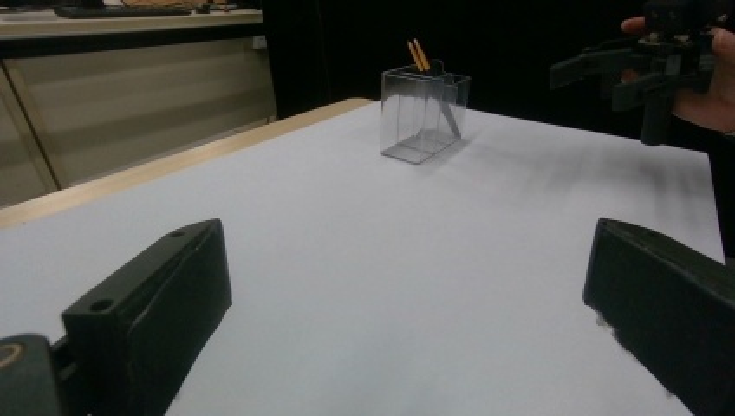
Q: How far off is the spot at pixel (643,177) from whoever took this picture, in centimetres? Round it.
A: Roughly 44 centimetres from the viewpoint.
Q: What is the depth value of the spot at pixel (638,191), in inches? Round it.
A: Maybe 16 inches.
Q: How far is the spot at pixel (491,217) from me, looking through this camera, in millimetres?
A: I'd say 357 millimetres.
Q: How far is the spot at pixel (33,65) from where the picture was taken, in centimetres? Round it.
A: The spot at pixel (33,65) sits about 114 centimetres away.
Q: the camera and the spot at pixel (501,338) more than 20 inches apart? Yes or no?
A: No.
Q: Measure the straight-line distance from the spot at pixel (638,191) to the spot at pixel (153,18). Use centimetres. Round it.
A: Roughly 149 centimetres.
